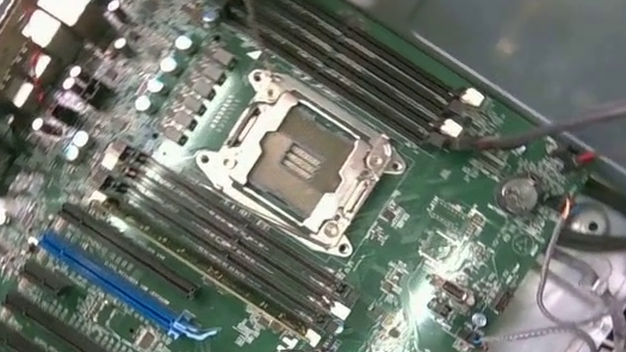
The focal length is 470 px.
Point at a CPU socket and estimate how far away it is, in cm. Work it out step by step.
Location: (299, 162)
Edges: (238, 122), (364, 202)
Size in the image = √((364 − 238)² + (202 − 122)²) = 149 px
Physical size ≈ 8.4 cm
Depth = focal length × physical size / size in the image = 470 × 8.4 / 149 = 26.5 cm
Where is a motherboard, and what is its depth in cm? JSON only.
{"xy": [249, 195], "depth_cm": 26.9}
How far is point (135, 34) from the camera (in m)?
0.271
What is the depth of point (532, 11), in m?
0.192
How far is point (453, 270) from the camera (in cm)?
26.8
